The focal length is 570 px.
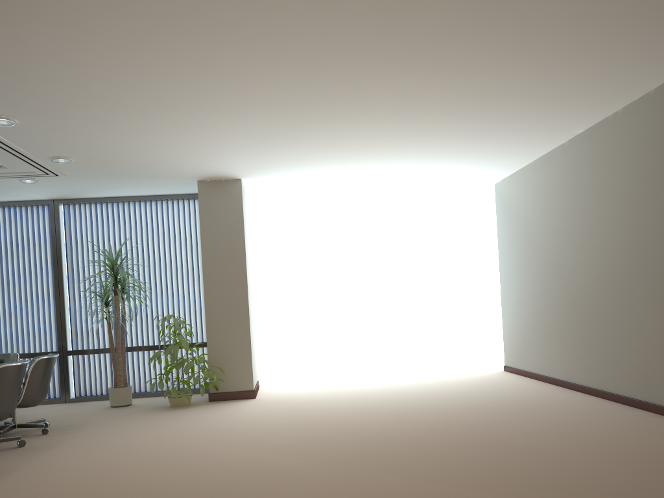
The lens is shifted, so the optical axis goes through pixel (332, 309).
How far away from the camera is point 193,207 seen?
877 cm

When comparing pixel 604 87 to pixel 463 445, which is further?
pixel 604 87

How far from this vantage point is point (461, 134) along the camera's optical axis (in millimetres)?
6381

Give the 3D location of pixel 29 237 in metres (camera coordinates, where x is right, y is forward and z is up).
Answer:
(-4.57, 8.63, 1.09)

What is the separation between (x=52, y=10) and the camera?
11.0 feet

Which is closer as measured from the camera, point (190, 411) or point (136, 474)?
point (136, 474)

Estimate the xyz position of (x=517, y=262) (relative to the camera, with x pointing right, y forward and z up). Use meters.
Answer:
(2.78, 8.59, 0.71)

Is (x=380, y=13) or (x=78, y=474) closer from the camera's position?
(x=380, y=13)

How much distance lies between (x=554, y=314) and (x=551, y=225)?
1.16 metres

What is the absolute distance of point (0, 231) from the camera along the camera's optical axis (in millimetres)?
8603

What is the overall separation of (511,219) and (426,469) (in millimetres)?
5622

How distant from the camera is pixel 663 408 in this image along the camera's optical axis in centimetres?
538

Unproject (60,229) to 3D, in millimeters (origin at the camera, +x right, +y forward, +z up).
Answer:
(-4054, 8543, 1195)

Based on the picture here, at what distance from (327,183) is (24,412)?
5.33 meters

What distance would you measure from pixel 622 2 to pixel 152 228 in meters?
6.93

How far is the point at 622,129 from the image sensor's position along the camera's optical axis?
579 centimetres

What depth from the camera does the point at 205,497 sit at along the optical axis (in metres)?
3.78

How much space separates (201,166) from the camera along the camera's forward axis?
281 inches

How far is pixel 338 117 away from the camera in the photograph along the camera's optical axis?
5.57m

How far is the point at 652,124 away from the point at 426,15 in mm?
2898

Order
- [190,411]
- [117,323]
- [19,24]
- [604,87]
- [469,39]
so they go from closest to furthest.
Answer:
[19,24], [469,39], [604,87], [190,411], [117,323]

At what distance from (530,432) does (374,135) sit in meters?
3.45

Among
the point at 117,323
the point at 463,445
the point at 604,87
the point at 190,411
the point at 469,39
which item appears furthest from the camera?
the point at 117,323
